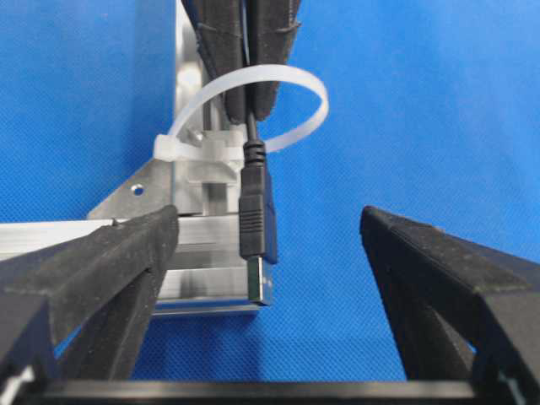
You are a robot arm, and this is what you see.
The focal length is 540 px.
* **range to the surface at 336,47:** 25.1 cm.
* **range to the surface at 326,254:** 21.0 cm.
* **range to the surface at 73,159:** 22.0 cm.
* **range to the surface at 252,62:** 16.5 cm.
